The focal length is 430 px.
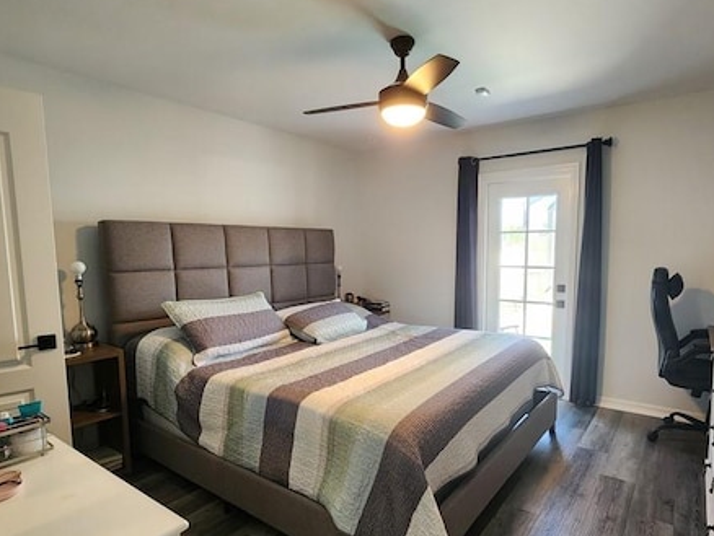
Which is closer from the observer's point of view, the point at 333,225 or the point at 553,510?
the point at 553,510

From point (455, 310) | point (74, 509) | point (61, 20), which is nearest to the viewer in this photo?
point (74, 509)

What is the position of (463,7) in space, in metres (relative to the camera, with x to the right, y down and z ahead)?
(0.49, -1.18, 2.02)

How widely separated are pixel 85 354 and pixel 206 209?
1.44 m

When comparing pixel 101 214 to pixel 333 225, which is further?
pixel 333 225

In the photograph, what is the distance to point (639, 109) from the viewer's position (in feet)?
10.9

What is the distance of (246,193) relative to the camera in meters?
3.88

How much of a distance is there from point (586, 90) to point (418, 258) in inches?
85.6

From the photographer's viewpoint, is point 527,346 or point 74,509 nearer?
point 74,509

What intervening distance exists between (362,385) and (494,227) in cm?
257

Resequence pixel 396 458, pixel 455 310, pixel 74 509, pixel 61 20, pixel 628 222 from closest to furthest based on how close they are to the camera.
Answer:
1. pixel 74 509
2. pixel 396 458
3. pixel 61 20
4. pixel 628 222
5. pixel 455 310

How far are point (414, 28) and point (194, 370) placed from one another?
2139mm

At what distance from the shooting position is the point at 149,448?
8.74 ft

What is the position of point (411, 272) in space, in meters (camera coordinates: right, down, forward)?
(0.61, 0.07, 4.69)

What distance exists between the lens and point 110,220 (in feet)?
9.55

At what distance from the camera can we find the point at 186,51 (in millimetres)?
2511

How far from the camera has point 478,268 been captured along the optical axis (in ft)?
13.6

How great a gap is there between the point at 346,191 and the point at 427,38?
2677 millimetres

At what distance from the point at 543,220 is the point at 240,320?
272 cm

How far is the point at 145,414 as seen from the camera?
272 centimetres

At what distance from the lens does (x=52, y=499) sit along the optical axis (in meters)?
1.11

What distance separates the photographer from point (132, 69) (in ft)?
9.05

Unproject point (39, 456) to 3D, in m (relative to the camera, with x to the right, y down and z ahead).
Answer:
(-0.96, 0.58, 1.33)
